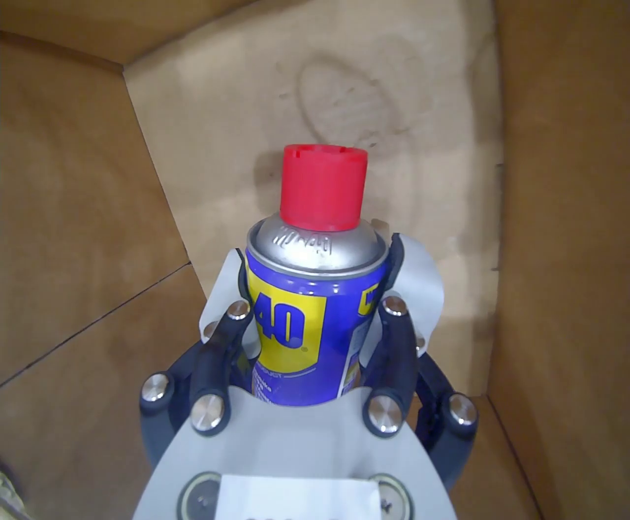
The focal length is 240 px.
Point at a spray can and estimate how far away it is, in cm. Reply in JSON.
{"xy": [316, 260], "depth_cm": 8.5}
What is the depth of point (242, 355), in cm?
8.5
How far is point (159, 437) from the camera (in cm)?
6.1
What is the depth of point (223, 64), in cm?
13.1
